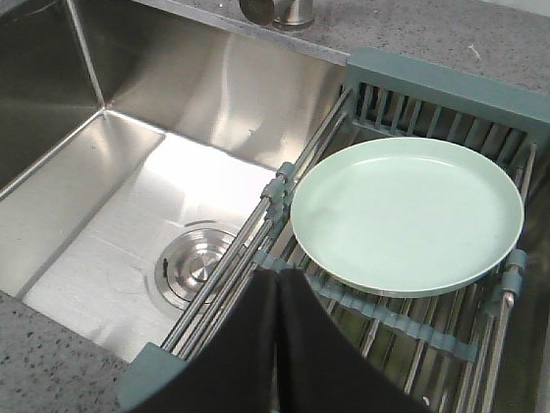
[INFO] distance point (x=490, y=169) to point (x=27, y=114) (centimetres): 53.8
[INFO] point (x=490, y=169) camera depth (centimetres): 41.1
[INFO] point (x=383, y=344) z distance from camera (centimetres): 37.8
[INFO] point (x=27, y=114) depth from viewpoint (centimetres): 61.1
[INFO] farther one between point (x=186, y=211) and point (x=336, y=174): point (x=186, y=211)
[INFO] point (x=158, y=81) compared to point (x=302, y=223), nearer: point (x=302, y=223)
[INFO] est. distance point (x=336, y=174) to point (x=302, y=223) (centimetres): 7.2
